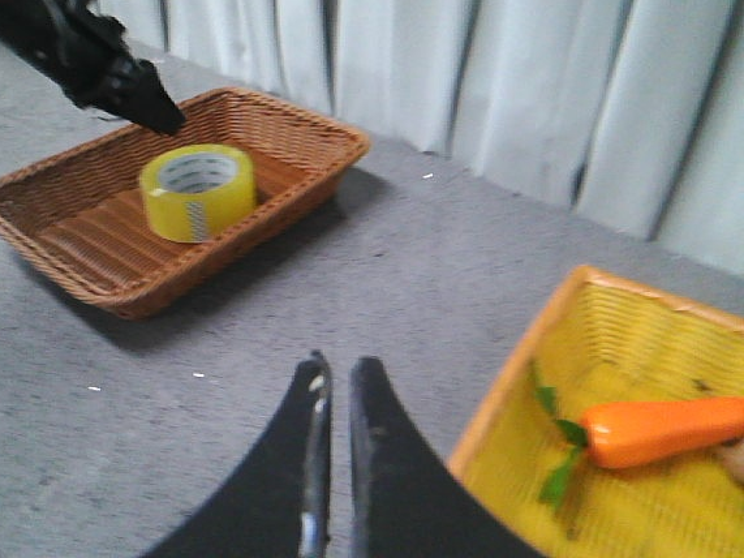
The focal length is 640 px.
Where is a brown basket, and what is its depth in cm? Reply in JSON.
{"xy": [68, 211], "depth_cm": 65.9}
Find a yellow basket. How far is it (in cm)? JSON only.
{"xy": [611, 339], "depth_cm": 49.9}
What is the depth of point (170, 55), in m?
1.03
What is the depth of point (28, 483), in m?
0.43
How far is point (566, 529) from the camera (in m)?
0.39
